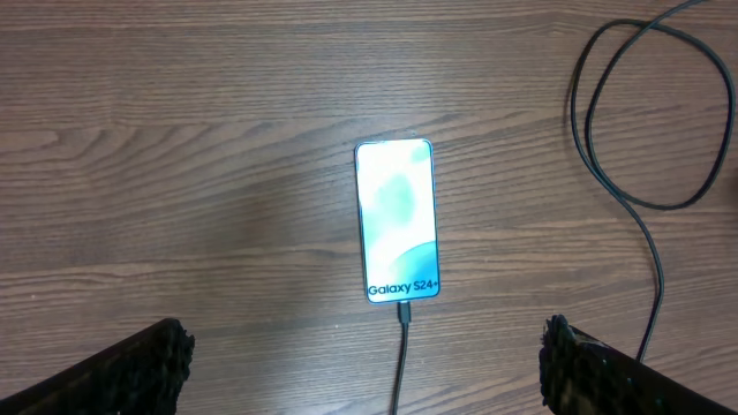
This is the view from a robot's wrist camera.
Question: Does the extended centerline of the gripper come within 4 centimeters of the phone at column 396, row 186?
Answer: No

Question: What's the range from the camera to the phone, in centimeters?
Answer: 36.7

